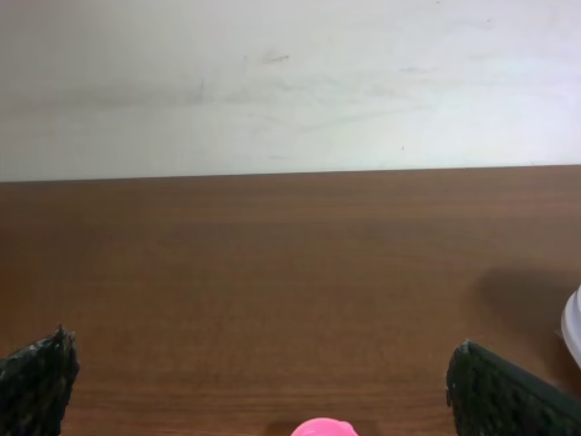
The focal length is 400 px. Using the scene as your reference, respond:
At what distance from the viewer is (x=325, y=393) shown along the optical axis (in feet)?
0.94

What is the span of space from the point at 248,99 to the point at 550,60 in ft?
1.34

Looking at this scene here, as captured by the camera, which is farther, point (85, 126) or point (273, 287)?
point (85, 126)

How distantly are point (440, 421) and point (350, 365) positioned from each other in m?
0.07

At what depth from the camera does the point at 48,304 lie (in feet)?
1.25

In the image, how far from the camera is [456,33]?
53.1 centimetres

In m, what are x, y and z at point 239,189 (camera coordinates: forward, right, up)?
(0.590, -0.077, 0.043)

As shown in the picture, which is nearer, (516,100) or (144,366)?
(144,366)

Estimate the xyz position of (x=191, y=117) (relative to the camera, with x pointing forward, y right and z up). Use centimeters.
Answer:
(59.7, -15.1, 15.2)

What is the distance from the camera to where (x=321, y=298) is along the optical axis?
0.38 meters

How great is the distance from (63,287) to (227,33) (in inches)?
15.01

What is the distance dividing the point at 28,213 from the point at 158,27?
1.057 feet

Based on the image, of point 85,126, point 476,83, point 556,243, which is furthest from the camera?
point 85,126

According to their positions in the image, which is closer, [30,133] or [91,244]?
[91,244]

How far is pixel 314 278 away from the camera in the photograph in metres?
0.40

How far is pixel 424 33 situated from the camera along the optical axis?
20.93 inches

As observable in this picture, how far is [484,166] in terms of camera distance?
24.38 inches

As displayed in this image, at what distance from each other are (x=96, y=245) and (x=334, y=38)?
15.99 inches

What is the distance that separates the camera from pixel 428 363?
0.31 metres

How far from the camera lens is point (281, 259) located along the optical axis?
432 mm

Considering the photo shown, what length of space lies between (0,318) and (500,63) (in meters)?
0.66

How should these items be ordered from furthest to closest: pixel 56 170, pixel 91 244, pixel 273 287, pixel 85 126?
pixel 56 170 > pixel 85 126 > pixel 91 244 > pixel 273 287

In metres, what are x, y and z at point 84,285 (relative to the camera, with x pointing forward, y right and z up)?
(0.407, -0.217, -0.070)
